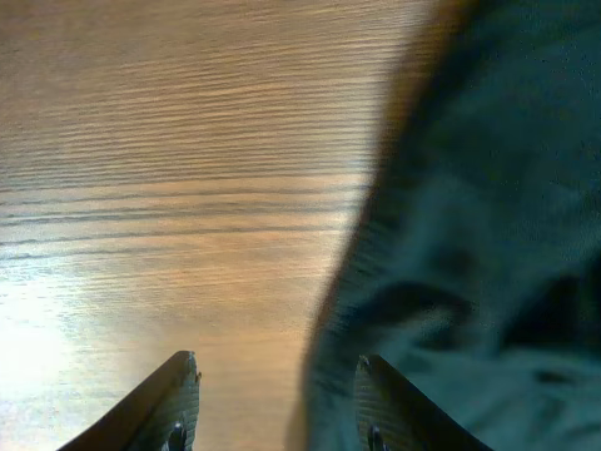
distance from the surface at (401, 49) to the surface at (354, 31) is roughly 2.0 cm
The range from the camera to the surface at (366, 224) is 19.3 cm.
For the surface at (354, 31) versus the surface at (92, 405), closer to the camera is the surface at (354, 31).
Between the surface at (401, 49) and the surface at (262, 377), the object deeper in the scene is the surface at (262, 377).
